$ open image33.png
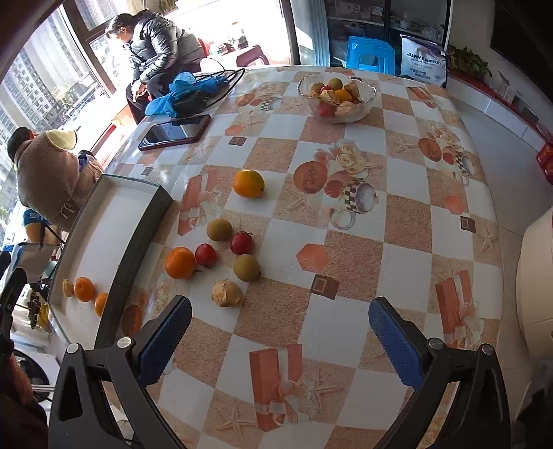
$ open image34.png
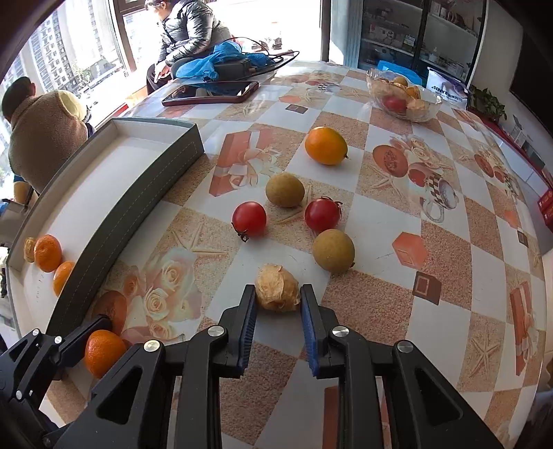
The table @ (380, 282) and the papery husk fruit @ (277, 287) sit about 7.2cm from each other.
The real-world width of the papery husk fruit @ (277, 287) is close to 2.3cm.
